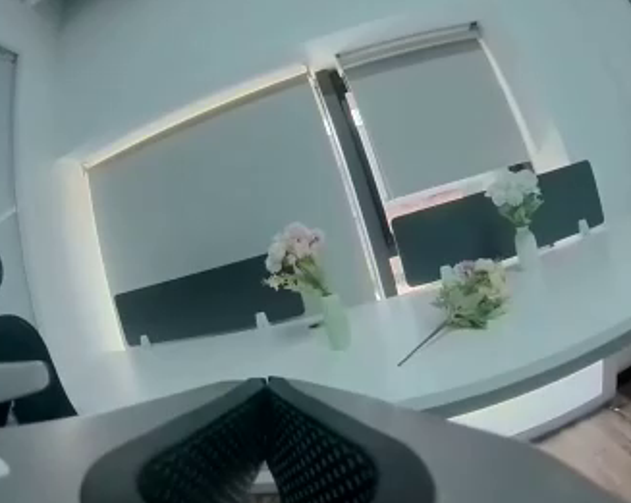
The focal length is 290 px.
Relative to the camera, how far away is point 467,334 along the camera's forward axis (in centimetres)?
52.4

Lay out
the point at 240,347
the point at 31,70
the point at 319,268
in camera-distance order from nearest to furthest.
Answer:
1. the point at 319,268
2. the point at 240,347
3. the point at 31,70

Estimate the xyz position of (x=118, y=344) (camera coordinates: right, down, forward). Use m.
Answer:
(-0.969, 0.479, 1.230)

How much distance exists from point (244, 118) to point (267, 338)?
2.968 ft

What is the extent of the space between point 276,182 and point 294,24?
0.665 metres

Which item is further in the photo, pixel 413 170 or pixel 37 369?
pixel 413 170

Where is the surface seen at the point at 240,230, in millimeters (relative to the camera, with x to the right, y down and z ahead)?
(-309, -87, 1169)

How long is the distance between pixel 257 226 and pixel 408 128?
750 mm

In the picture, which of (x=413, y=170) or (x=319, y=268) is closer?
(x=319, y=268)

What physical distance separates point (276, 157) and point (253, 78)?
0.375 meters

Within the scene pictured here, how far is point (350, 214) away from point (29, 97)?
1.674m

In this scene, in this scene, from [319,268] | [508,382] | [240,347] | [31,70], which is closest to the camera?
[508,382]

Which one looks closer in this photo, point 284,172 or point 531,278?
point 531,278

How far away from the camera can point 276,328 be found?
96.0 centimetres

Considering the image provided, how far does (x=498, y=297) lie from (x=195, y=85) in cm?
125.3

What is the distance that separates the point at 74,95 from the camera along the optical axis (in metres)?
1.085

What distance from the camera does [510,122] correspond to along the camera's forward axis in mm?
1122

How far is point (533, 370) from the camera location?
0.360 metres

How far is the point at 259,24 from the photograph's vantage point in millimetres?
1002

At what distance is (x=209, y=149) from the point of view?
46.11 inches

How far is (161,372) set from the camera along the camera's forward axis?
71.4cm

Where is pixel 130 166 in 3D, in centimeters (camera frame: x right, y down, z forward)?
(-89.3, -41.3, 120.9)

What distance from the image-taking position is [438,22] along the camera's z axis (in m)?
1.046
